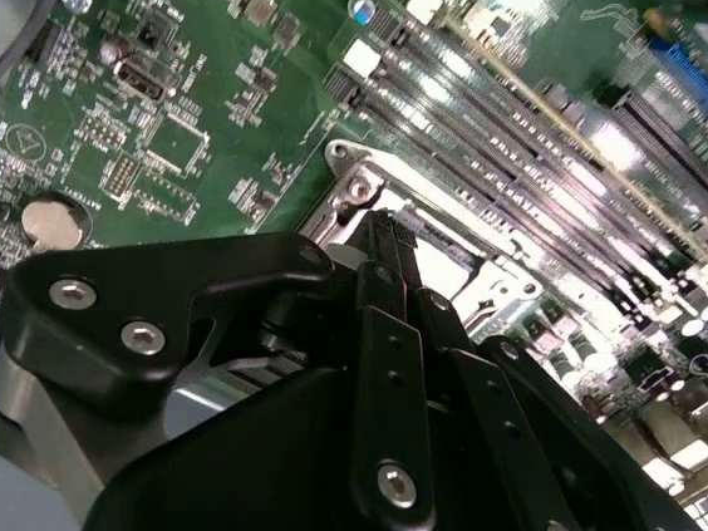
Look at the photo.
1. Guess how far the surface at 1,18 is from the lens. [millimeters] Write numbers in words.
One hundred fifty-two millimetres
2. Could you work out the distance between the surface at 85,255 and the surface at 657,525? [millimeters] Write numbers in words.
One hundred four millimetres
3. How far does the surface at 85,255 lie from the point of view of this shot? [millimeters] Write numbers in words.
Eighty-one millimetres
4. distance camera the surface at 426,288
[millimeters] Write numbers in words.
One hundred thirty-two millimetres
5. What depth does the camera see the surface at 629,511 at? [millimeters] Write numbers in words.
Eighty-three millimetres
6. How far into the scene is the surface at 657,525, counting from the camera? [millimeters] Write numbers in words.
Eighty-one millimetres
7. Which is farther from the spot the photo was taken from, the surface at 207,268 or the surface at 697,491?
The surface at 697,491
